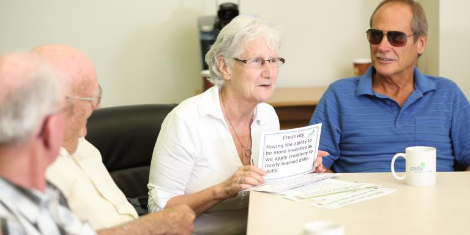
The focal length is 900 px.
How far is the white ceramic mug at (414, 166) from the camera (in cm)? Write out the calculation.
Edges: (390, 166), (436, 166)
Actual size ≈ 11.1 cm
Apparent size = 436 − 390 = 46 px
Depth = focal length × actual size ÷ apparent size = 900 × 11.1 ÷ 46 = 217.2 cm
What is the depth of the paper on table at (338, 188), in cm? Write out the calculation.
Edges: (288, 194), (378, 186)
Actual size ≈ 21.5 cm
Apparent size = √((378 − 288)² + (194 − 186)²) = 90 px
Depth = focal length × actual size ÷ apparent size = 900 × 21.5 ÷ 90 = 215.0 cm
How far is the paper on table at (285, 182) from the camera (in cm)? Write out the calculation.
Edges: (247, 190), (332, 173)
Actual size ≈ 21.2 cm
Apparent size = √((332 − 247)² + (190 − 173)²) = 87 px
Depth = focal length × actual size ÷ apparent size = 900 × 21.2 ÷ 87 = 219.3 cm
